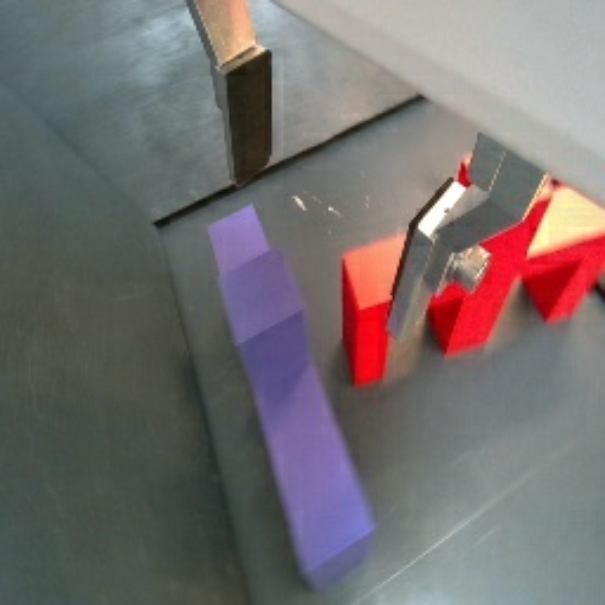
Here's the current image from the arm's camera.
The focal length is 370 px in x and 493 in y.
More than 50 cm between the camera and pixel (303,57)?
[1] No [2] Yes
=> 1
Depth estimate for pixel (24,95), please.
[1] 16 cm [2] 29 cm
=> 2
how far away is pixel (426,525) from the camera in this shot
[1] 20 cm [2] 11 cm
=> 1
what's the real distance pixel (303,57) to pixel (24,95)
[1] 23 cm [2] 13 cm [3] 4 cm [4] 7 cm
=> 1
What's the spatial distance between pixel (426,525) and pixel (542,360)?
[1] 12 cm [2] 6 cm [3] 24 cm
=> 1
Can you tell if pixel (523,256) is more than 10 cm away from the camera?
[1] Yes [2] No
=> 1
